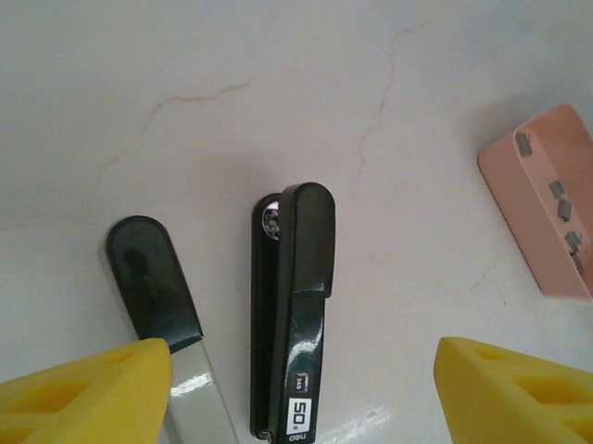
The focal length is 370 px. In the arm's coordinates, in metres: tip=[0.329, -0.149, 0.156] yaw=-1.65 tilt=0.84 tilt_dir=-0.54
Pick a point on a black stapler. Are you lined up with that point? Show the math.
Black stapler: pixel (296, 305)
Where the gripper would land if it went straight down: (199, 340)
Error right in the image ≈ 0.040 m
Error up in the image ≈ 0.018 m
Image right, in the arm's axes = (cos(yaw), sin(yaw)) = (cos(-1.65), sin(-1.65)) = (-0.079, -0.997)
Image up, in the arm's axes = (-sin(yaw), cos(yaw)) = (0.997, -0.079)
Move = error right × image right + error up × image up = 0.040 × (-0.079, -0.997) + 0.018 × (0.997, -0.079) = (0.015, -0.041) m
New position = tip + move = (0.329, -0.149) + (0.015, -0.041) = (0.344, -0.190) m
Length of the move = √(0.015² + (-0.041)²) = 0.044 m
Lined up (within 0.02 m)? 0.044 ≥ 0.02, so no
